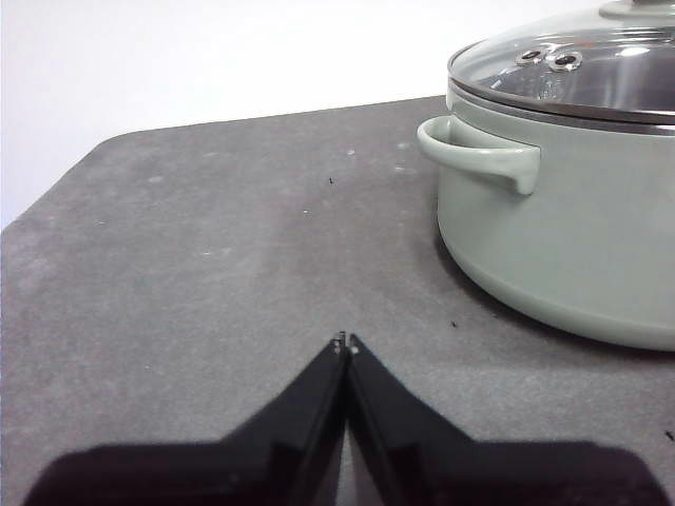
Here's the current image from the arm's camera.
farther from lens, pixel <224, 403> or pixel <398, 200>: pixel <398, 200>
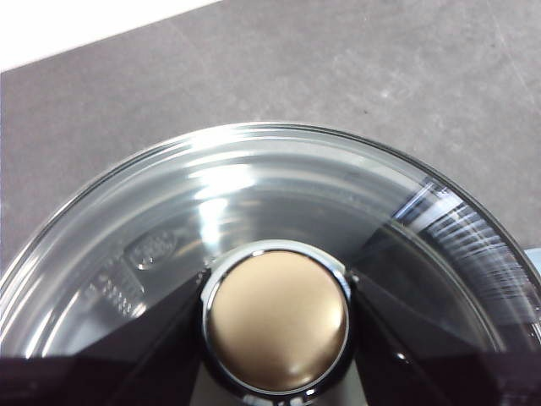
farther from lens, pixel <237, 307> or pixel <44, 172>: pixel <44, 172>
